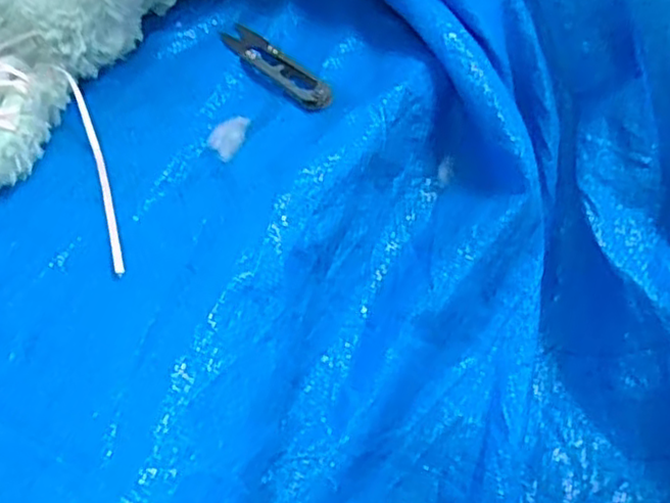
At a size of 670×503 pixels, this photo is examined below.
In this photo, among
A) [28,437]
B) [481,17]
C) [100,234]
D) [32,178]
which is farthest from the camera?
[481,17]

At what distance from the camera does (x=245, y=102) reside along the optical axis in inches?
15.41

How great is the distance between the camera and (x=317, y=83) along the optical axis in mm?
390

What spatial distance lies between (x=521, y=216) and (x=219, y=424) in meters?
0.198

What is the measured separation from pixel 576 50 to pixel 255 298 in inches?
11.49

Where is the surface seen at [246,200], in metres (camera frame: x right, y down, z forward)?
(-0.041, -0.024, 0.326)

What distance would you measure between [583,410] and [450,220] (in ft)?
0.543

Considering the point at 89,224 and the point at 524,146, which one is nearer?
the point at 89,224

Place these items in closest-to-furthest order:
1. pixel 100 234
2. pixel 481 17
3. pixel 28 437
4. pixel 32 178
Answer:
1. pixel 28 437
2. pixel 100 234
3. pixel 32 178
4. pixel 481 17

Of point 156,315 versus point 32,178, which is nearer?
point 156,315

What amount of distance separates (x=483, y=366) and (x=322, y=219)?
13.4 centimetres

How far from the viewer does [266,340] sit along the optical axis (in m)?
0.298

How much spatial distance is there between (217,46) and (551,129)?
0.215 m

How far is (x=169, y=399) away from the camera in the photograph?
26.2 cm

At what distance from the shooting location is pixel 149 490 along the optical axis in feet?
0.800

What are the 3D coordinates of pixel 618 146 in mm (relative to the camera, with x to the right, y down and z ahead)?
(185, -68, 456)

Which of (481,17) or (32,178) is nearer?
(32,178)

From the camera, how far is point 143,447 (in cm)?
25.1

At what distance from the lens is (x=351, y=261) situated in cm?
37.6

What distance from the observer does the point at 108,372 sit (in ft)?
0.893

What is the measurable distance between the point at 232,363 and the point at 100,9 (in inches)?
8.88

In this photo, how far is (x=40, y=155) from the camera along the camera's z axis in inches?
14.27

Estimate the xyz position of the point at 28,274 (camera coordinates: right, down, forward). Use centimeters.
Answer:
(-13.6, 1.0, 31.0)
